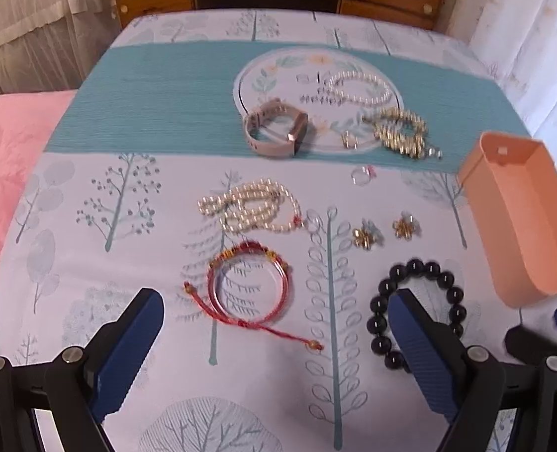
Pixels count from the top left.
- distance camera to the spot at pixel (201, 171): 27.2 centimeters.
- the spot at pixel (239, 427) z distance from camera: 17.6 centimeters.
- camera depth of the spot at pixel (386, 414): 18.1 centimeters.
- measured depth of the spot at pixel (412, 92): 34.8 centimeters.
